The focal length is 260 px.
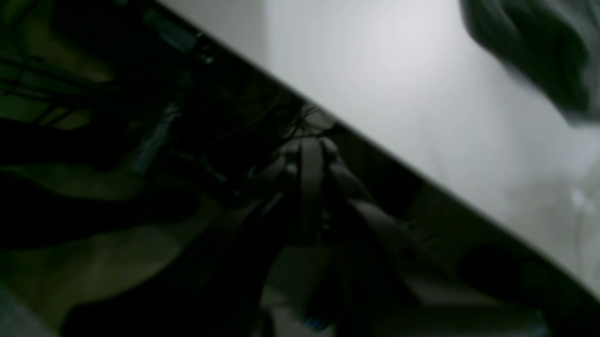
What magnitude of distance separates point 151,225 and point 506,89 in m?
1.037

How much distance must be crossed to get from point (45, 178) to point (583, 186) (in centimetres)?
133.5

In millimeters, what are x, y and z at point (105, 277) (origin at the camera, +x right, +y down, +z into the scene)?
(-718, 385, 906)

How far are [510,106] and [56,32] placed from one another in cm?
129.5

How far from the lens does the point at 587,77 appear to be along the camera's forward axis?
19.4cm

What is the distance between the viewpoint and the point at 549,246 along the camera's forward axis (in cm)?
20.0

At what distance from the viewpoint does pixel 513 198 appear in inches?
7.78

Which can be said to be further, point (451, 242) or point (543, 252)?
point (451, 242)

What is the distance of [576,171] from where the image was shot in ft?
0.648

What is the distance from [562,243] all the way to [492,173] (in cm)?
8.2

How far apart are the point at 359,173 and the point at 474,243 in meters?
0.508

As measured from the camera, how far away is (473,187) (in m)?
0.197

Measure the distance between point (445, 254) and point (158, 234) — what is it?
1051 millimetres

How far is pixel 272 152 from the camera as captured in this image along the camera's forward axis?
0.880 m

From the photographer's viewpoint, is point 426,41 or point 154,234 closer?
point 426,41

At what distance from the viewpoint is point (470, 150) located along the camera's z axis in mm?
195

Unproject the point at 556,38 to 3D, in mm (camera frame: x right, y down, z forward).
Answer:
(196, -104, 194)

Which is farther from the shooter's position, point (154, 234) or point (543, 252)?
point (154, 234)

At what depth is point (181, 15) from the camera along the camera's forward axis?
0.189 metres

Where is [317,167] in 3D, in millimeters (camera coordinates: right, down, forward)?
(5, -2, 102)

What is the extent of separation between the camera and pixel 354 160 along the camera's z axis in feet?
2.878
